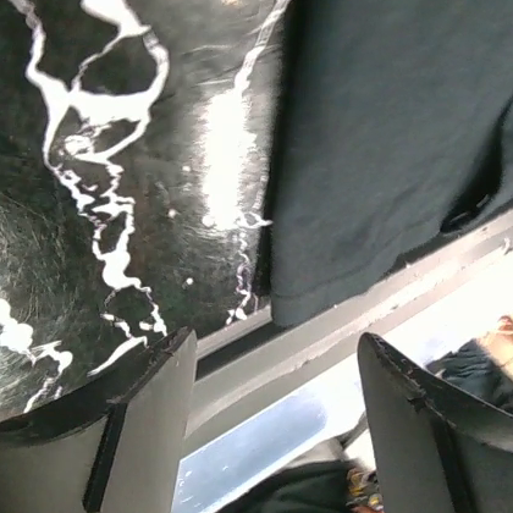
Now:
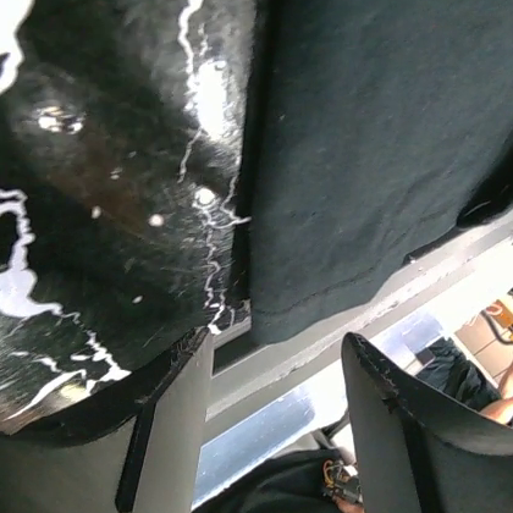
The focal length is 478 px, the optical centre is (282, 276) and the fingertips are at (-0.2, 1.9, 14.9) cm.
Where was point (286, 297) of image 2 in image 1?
[299, 284]
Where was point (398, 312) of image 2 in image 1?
[400, 314]
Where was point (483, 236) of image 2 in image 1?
[474, 246]
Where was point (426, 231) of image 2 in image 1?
[414, 236]
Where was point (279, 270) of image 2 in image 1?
[293, 261]
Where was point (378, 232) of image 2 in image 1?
[370, 234]
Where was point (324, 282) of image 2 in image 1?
[328, 273]
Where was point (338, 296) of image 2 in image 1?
[340, 285]
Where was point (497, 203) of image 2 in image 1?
[473, 213]
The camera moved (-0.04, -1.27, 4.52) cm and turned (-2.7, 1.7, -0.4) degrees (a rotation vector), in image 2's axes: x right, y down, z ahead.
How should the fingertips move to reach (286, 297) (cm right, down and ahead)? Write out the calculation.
In image 1: (299, 284)
Lens distortion: small
Corrected for the turn = (299, 284) rotated by (2.7, -1.7, 0.4) degrees = (285, 262)
Shift in y = 262 − 297 = -35 px
Pixels from centre = 262 − 276 = -14 px
Depth = (focal length × move down − pixels from centre × move ahead) / shift = (478 × (-1.27) − (-14) × 4.52) / (-35) = (-607.06 − (-63.28)) / (-35) = -543.78 / (-35) = 15.5 cm
Right of the camera = (x − centre x) × depth / focal length = (286 − 282) × 15.5 / 478 = 0.1 cm
Down from the camera = (y − centre y) × depth / focal length = (297 − 276) × 15.5 / 478 = 0.7 cm
From the fingertips = (right, down, depth) − fingertips = (0.1, 0.7, 15.5) − (-0.2, 1.9, 14.9) = (0.3, -1.2, 0.6) cm
Would the fingertips close on that exact spot? maybe
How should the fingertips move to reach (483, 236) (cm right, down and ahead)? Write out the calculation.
In image 1: (474, 246)
Lens distortion: small
Corrected for the turn = (474, 246) rotated by (2.7, -1.7, 0.4) degrees = (459, 225)
Shift in x = 459 − 483 = -24 px
Pixels from centre = 459 − 282 = 177 px
Depth = (focal length × move right − pixels from centre × move ahead) / shift = (478 × (-0.04) − 177 × 4.52) / (-24) = (-19.12 − 800.04) / (-24) = -819.16 / (-24) = 34.1 cm
Right of the camera = (x − centre x) × depth / focal length = (483 − 282) × 34.1 / 478 = 14.3 cm
Down from the camera = (y − centre y) × depth / focal length = (236 − 276) × 34.1 / 478 = -2.9 cm
From the fingertips = (right, down, depth) − fingertips = (14.3, -2.9, 34.1) − (-0.2, 1.9, 14.9) = (14.5, -4.8, 19.2) cm
Would the fingertips close on that exact spot? no
